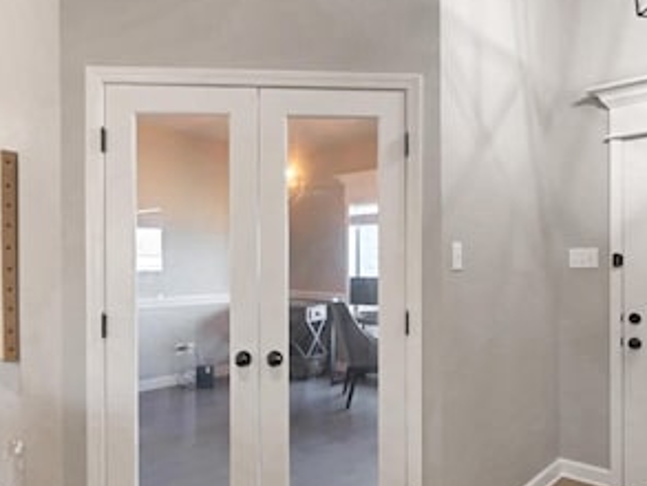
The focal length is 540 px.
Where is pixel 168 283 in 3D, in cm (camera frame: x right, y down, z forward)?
(-61, 18, 225)

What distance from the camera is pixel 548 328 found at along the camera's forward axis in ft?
9.84

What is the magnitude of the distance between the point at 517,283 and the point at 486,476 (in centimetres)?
97

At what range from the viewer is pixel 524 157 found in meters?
2.83

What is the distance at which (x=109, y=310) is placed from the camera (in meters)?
2.20

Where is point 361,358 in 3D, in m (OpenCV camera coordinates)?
(0.17, 0.50, 2.24)

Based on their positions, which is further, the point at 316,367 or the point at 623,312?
the point at 623,312

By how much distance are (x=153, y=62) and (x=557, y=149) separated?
2240 millimetres

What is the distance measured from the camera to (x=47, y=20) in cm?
242

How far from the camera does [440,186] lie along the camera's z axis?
2.22 metres

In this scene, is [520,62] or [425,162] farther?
[520,62]

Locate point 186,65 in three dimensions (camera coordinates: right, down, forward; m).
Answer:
(-0.53, -0.70, 2.25)

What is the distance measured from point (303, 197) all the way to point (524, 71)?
1.50m

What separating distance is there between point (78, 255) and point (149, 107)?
0.65 metres

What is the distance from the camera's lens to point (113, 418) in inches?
86.3

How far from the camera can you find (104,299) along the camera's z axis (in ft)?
7.24

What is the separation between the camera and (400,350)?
220 centimetres

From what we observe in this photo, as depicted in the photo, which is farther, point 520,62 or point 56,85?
point 520,62

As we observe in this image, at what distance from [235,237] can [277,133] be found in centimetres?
45

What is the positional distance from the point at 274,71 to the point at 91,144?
30.6 inches

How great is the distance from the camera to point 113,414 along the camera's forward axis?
2194mm
